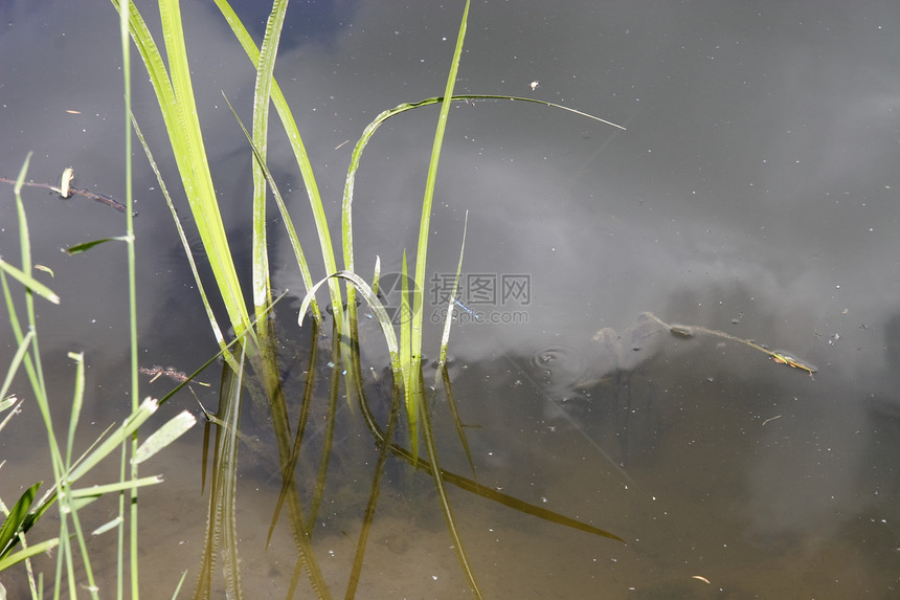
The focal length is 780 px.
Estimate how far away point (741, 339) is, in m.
0.990
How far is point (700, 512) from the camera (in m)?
0.866
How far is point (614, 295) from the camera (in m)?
1.035
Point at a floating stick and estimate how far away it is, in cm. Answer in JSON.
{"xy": [740, 339], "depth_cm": 99.0}
